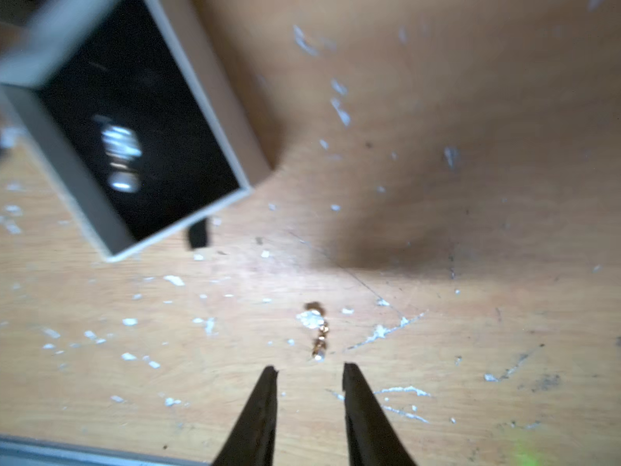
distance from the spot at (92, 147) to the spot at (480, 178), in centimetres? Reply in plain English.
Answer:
Straight line: 16.0 cm.
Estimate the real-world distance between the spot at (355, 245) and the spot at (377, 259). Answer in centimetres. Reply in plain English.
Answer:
Roughly 1.2 cm.
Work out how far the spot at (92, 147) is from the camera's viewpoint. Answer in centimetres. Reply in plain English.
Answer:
Maybe 10.5 cm.
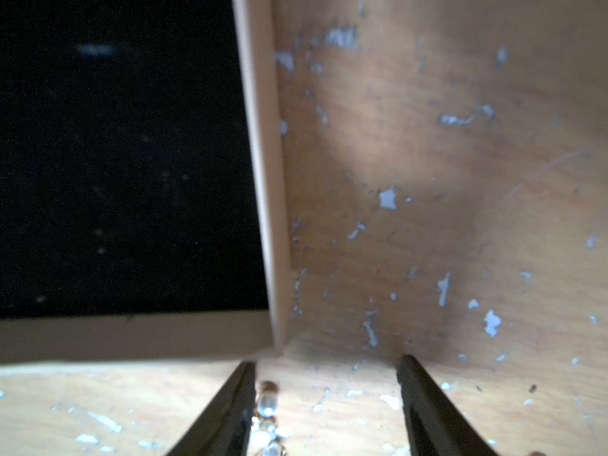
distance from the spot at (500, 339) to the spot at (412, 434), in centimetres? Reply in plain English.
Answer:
Straight line: 4.7 cm.
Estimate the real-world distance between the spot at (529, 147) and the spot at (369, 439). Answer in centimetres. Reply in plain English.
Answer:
Roughly 12.2 cm.
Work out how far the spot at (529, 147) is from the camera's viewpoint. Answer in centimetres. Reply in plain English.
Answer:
Maybe 6.9 cm.
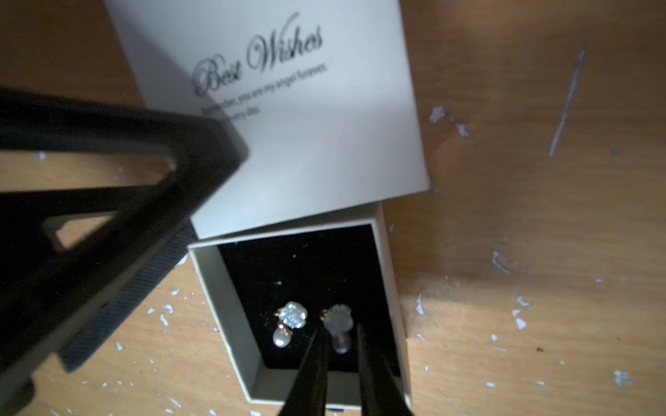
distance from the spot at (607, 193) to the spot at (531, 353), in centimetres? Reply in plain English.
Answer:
Straight line: 7.0 cm.
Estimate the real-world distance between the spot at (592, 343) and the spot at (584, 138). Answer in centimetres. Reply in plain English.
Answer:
Roughly 8.1 cm.
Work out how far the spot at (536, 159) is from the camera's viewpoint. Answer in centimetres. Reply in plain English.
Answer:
Maybe 8.5 cm.
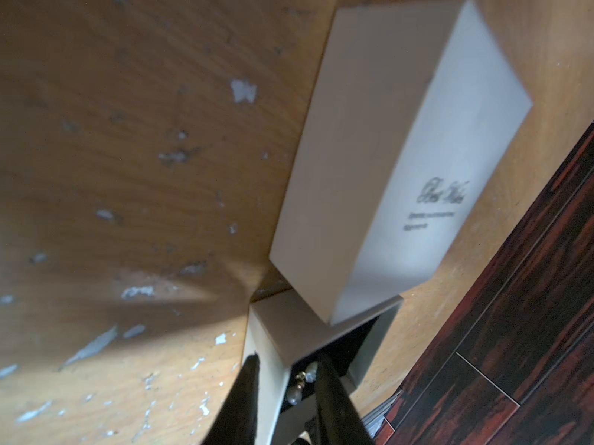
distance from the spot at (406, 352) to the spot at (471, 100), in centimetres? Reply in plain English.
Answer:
Straight line: 42.2 cm.
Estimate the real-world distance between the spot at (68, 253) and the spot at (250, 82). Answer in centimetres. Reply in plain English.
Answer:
Roughly 6.1 cm.
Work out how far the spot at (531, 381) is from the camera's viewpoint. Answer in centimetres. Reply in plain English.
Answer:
Maybe 45.5 cm.
